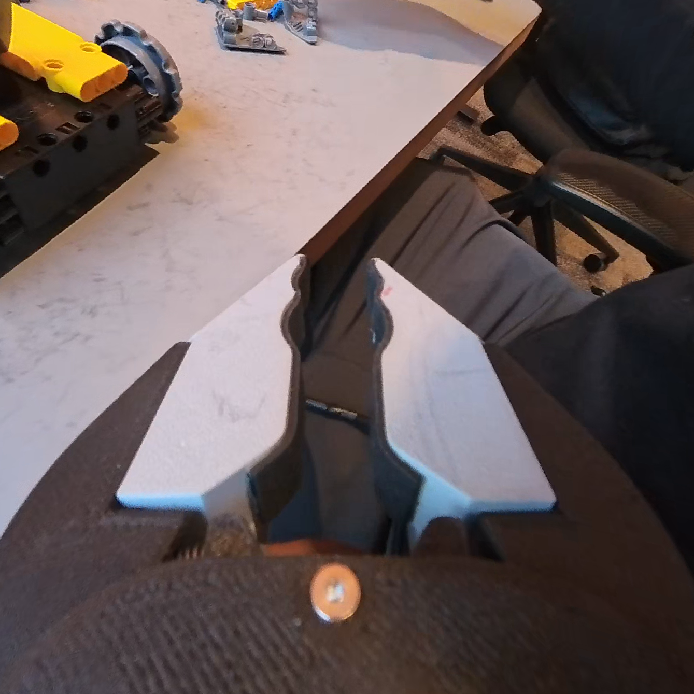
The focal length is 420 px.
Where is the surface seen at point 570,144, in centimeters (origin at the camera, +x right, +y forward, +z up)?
(45.5, 82.0, 41.9)

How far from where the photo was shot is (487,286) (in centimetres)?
30.9

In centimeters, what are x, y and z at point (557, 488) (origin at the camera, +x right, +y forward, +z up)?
(3.3, 6.9, -2.1)

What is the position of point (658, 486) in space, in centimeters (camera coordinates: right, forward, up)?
(10.9, 15.7, -4.8)

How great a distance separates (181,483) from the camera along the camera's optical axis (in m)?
0.068

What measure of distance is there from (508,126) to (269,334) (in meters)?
0.973

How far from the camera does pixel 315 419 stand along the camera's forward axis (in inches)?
9.31

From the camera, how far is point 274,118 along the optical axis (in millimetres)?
209

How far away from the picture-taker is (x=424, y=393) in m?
0.084

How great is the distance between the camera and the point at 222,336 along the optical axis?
0.096m

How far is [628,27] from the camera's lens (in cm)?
28.4

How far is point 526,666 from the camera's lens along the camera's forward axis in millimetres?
49

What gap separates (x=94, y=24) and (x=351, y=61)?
152 millimetres

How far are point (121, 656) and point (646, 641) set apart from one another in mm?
60

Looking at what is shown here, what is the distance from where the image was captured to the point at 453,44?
31.9cm

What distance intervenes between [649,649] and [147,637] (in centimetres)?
5.7
